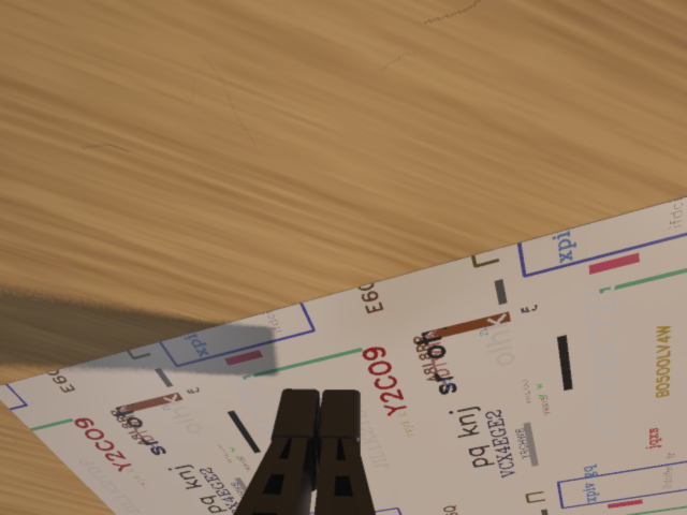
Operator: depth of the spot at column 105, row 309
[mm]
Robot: Around 119 mm
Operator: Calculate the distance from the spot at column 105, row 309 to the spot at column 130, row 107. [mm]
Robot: Around 63 mm
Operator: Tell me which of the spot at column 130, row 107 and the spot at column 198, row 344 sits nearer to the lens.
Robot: The spot at column 130, row 107
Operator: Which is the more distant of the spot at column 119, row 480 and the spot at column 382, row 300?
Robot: The spot at column 119, row 480
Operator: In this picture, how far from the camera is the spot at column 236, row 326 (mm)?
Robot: Around 120 mm
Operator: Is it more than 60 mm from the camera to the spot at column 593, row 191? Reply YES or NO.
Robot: YES
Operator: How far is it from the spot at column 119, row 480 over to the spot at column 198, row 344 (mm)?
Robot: Around 85 mm
